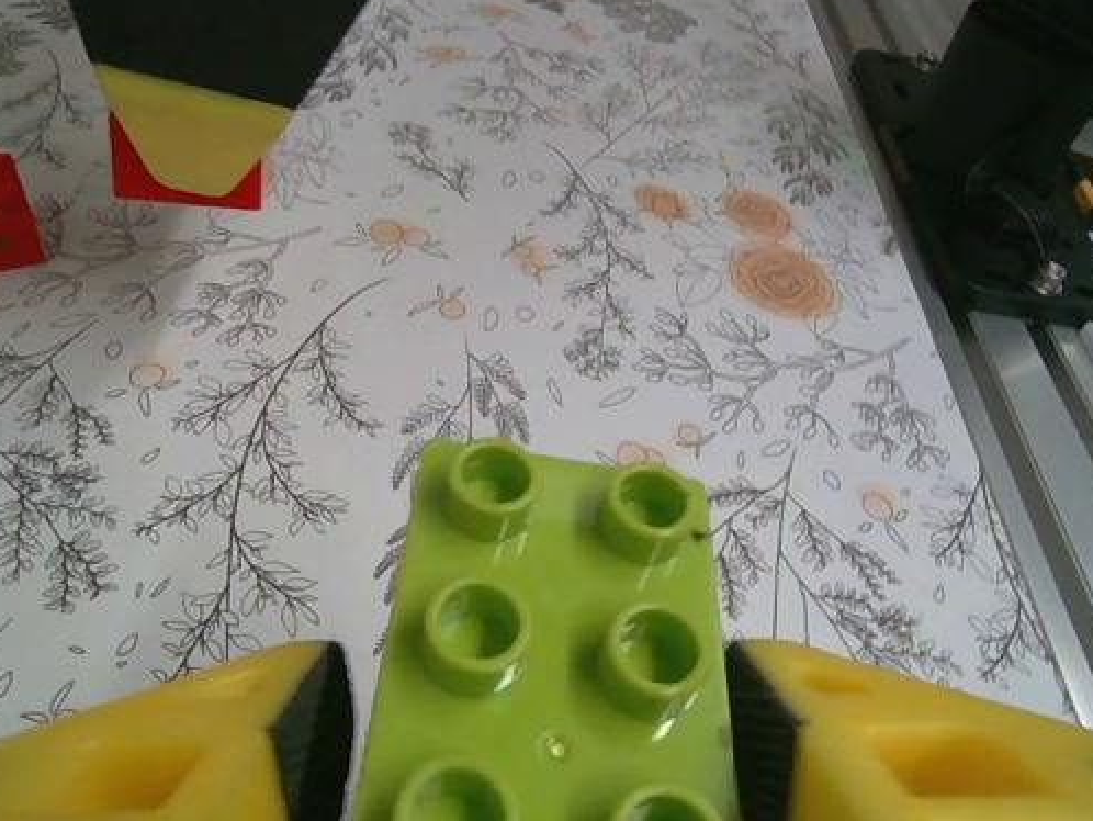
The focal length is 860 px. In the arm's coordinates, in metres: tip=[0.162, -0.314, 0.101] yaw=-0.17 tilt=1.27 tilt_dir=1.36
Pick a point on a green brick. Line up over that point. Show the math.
Green brick: at (547, 751)
Where the gripper would land: (535, 680)
Offset right in the picture ≈ -0.001 m
Offset up in the picture ≈ -0.013 m
Picture right, in the arm's axes = (cos(yaw), sin(yaw)) = (cos(-0.17), sin(-0.17)) = (0.986, -0.169)
Picture up, in the arm's axes = (-sin(yaw), cos(yaw)) = (0.169, 0.986)
Move = offset right × picture right + offset up × picture up = -0.001 × (0.986, -0.169) + (-0.013) × (0.169, 0.986) = (-0.003, -0.013) m
New position = tip + move = (0.162, -0.314) + (-0.003, -0.013) = (0.159, -0.327) m
Distance to move = √((-0.003)² + (-0.013)²) = 0.013 m
Lined up already (within 0.02 m)? 0.013 < 0.02, so yes
